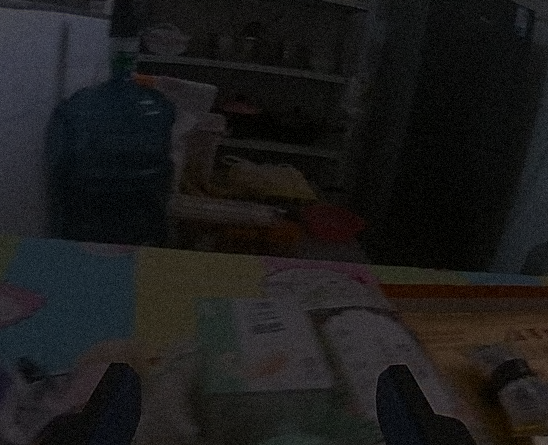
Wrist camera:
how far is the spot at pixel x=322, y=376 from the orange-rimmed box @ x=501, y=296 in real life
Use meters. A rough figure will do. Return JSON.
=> {"answer_m": 0.31}
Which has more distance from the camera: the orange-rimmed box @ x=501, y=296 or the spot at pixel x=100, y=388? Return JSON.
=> {"answer": "orange-rimmed box @ x=501, y=296"}
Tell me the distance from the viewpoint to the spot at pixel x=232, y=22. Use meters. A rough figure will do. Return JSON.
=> {"answer_m": 2.15}
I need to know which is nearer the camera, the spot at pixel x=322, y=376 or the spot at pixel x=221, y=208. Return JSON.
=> {"answer": "spot at pixel x=322, y=376"}
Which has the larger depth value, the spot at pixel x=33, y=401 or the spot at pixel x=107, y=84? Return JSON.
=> {"answer": "spot at pixel x=107, y=84"}
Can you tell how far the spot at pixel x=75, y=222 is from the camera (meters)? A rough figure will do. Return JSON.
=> {"answer_m": 1.02}
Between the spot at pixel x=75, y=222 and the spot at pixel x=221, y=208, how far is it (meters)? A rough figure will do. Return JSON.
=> {"answer_m": 0.34}
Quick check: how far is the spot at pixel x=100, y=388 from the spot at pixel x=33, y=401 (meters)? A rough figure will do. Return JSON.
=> {"answer_m": 0.14}
